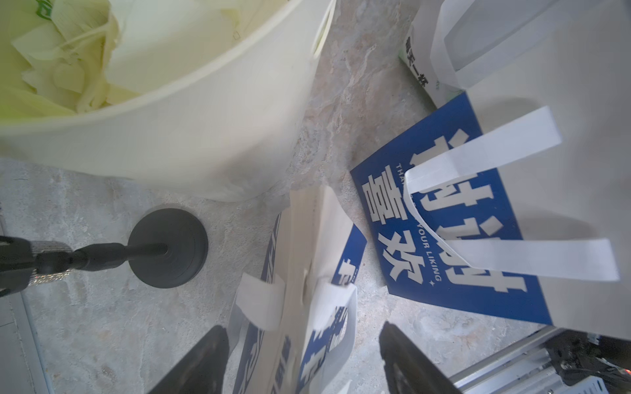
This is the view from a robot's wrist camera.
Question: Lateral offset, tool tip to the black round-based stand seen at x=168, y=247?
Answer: left by 0.201 m

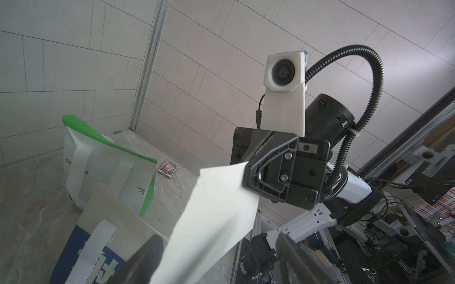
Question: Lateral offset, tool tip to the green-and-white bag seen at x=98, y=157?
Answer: left by 0.260 m

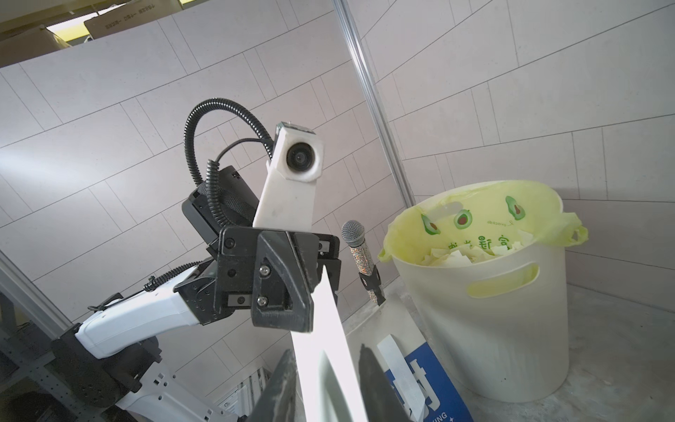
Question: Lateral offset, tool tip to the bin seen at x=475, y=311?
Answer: right by 0.213 m

